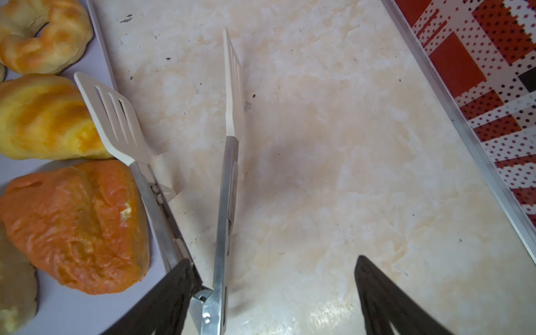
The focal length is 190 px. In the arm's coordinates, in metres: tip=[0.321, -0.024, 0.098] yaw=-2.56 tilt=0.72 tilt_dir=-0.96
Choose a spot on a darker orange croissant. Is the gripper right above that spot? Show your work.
Darker orange croissant: pixel (73, 217)
Going straight down, the gripper lands at: (272, 245)
Offset right in the picture ≈ -0.159 m
Offset up in the picture ≈ 0.026 m
Picture right, in the arm's axes = (cos(yaw), sin(yaw)) = (cos(-2.56), sin(-2.56)) = (-0.836, -0.549)
Picture up, in the arm's axes = (-sin(yaw), cos(yaw)) = (0.549, -0.836)
Move = offset right · picture right + offset up · picture up = -0.159 · (-0.836, -0.549) + 0.026 · (0.549, -0.836) = (0.147, 0.066) m
Target = tip + move = (0.321, -0.024) + (0.147, 0.066) = (0.468, 0.042) m
Length of the move = √(0.147² + 0.066²) = 0.161 m
Lined up (within 0.02 m)? 0.161 ≥ 0.02, so no
